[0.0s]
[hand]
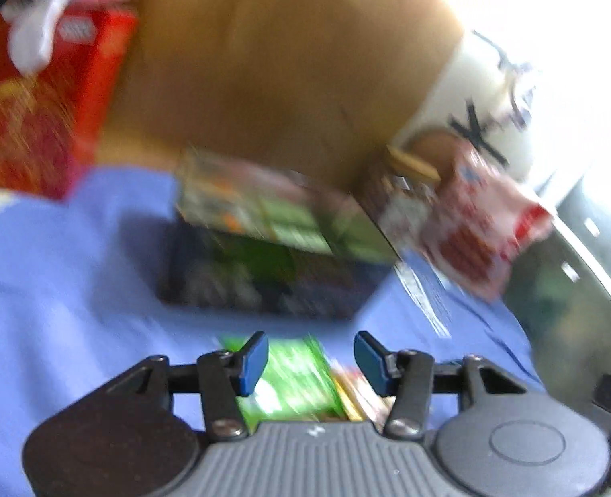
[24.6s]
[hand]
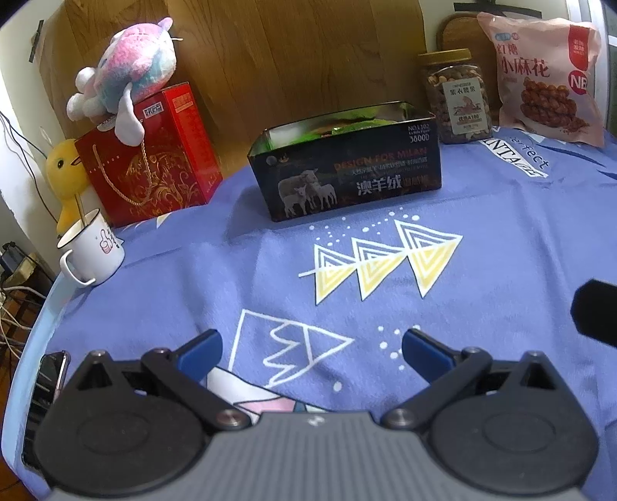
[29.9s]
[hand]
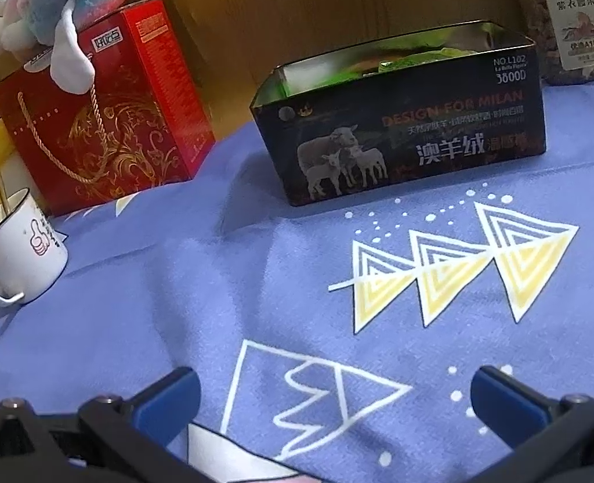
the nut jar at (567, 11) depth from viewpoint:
0.315 m
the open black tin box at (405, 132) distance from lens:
0.280 m
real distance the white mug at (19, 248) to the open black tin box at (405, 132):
0.349 m
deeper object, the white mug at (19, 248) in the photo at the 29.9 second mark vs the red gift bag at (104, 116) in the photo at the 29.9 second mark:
the red gift bag
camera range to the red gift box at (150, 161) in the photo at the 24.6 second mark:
0.364 m
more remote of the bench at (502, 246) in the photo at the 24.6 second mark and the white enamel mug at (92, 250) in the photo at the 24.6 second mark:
the white enamel mug
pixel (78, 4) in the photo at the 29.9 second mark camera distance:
0.319 m
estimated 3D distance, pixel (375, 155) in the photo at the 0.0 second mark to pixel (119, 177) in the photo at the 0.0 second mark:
0.366 m
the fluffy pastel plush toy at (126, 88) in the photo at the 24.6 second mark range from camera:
0.266 m
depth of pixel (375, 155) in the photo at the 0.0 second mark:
0.448 m
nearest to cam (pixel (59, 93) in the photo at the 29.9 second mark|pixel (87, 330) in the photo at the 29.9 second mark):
pixel (87, 330) in the photo at the 29.9 second mark
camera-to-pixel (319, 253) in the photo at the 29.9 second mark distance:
0.269 m
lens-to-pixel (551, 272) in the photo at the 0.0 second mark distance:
0.512 m
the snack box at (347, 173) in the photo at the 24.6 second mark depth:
0.285 m
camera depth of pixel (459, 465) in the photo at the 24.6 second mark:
0.040 m
